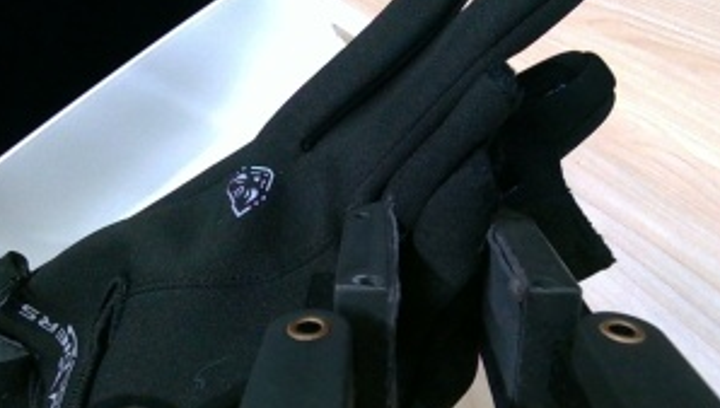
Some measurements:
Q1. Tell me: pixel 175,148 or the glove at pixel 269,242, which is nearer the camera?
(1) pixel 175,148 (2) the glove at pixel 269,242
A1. (2)

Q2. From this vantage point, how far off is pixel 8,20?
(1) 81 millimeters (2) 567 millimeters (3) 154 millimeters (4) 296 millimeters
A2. (2)

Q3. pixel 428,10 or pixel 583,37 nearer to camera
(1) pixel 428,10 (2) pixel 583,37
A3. (1)

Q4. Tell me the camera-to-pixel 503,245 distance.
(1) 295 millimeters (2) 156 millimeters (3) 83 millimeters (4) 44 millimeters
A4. (3)

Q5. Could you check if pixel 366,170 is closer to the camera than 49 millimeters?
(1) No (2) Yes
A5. (1)

